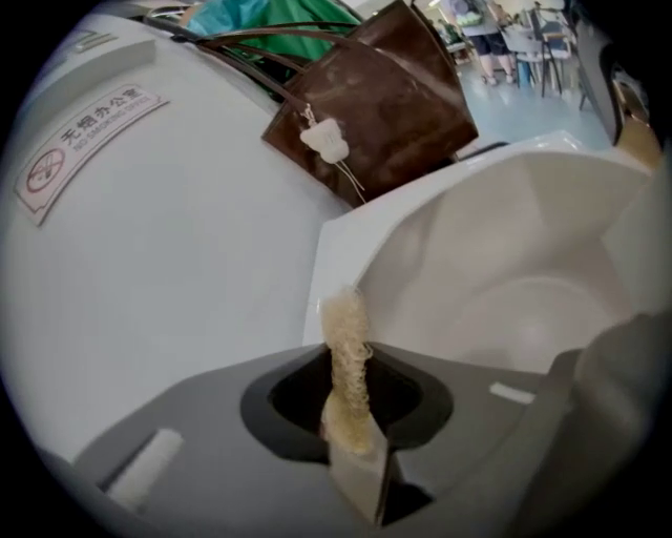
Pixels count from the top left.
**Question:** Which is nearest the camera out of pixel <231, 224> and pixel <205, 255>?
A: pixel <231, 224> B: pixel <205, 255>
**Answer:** B

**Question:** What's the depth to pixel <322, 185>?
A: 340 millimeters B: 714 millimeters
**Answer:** A

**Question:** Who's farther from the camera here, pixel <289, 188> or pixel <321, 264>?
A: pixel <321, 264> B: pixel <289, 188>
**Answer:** B

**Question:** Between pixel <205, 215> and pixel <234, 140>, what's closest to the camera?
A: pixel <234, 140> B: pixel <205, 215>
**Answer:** B

